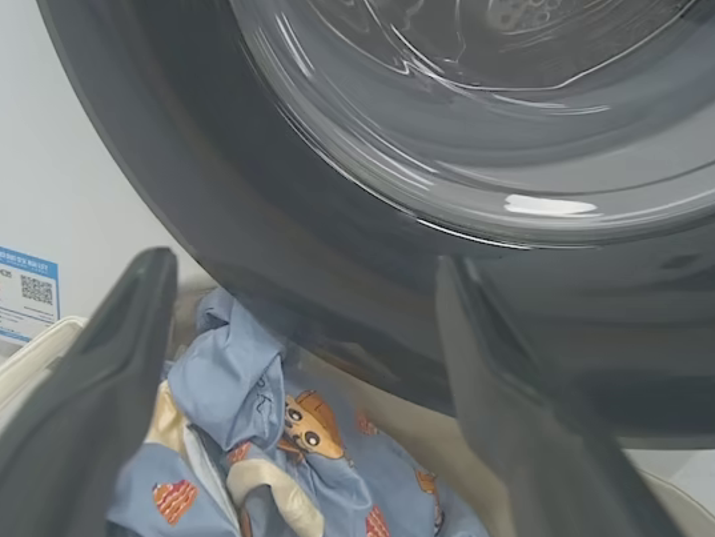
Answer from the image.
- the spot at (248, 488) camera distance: 34.4 cm
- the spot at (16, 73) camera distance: 38.2 cm
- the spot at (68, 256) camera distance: 47.7 cm
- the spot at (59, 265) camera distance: 48.7 cm
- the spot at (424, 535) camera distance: 38.9 cm
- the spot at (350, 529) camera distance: 36.1 cm
